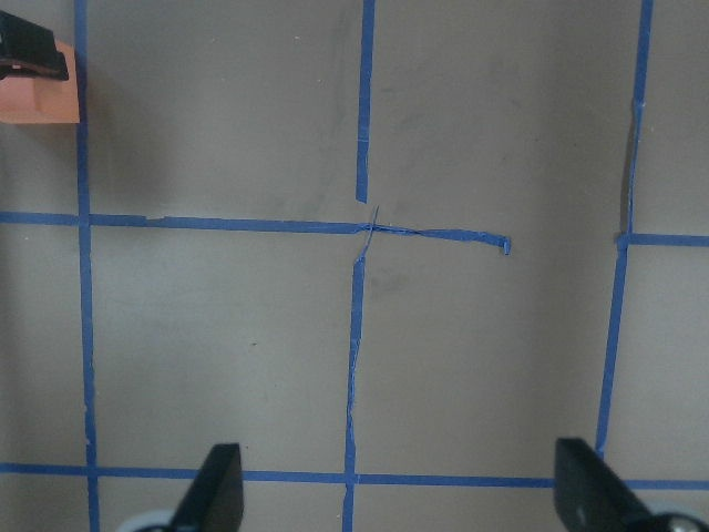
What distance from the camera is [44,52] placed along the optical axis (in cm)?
34.2

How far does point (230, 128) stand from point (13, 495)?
1.344 ft

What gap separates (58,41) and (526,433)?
544 mm

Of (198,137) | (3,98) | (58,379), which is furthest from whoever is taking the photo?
(58,379)

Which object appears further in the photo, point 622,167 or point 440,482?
point 440,482

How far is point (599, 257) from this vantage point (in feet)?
1.530

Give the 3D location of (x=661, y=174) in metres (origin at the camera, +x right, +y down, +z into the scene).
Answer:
(0.272, -0.083, 0.456)

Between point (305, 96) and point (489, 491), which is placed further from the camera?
point (489, 491)

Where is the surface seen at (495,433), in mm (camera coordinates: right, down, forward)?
(133, 158, 489)

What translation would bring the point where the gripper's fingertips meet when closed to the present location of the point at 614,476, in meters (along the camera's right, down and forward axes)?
(0.050, -0.008, -0.037)

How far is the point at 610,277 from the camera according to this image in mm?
469

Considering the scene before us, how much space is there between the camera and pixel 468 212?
45.9cm

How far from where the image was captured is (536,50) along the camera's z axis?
44.0 centimetres

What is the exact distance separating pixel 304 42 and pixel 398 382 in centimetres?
31.4

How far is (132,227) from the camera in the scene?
0.458 metres

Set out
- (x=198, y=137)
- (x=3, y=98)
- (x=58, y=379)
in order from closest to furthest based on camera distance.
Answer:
1. (x=3, y=98)
2. (x=198, y=137)
3. (x=58, y=379)

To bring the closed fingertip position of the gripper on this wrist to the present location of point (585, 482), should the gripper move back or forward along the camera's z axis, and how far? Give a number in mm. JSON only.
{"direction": "back", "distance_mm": 35}

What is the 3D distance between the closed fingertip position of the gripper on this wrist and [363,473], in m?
0.361

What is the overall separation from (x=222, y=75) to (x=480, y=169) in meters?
0.237

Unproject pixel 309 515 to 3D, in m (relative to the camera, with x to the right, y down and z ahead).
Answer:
(-0.045, 0.240, 0.499)

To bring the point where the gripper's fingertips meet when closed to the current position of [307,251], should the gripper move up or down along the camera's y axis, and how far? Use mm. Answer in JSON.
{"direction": "up", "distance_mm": 73}

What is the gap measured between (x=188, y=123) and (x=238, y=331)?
18.9 centimetres

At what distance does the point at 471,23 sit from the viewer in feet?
1.430

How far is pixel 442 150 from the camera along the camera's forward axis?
45.1cm

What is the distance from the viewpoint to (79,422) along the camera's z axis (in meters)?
0.483

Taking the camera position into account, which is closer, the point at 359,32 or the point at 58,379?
the point at 359,32

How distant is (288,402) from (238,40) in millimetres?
325
